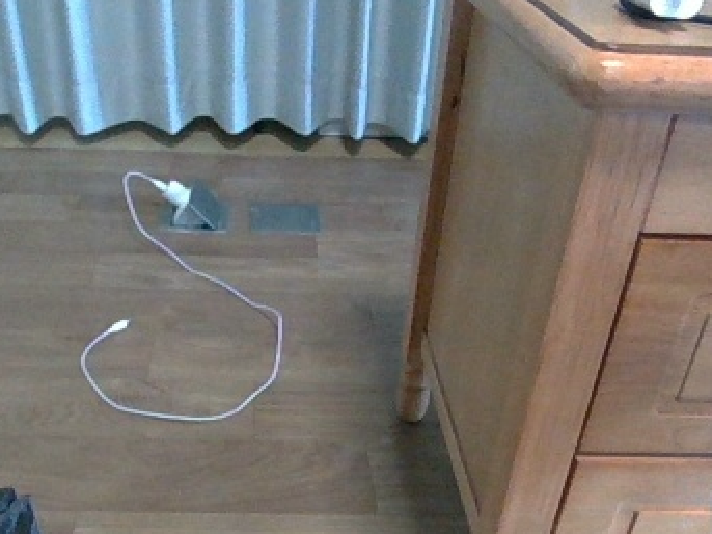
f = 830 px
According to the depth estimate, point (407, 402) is 968 mm from the camera.
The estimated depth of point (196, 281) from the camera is 1261 mm.
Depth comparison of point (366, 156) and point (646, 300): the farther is point (366, 156).
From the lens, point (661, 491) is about 536 mm away.
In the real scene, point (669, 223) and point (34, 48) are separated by 1527 mm, point to point.
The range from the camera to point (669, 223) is 443 mm.
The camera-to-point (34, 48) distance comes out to 1669 mm.
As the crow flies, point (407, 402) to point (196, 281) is 445 mm.
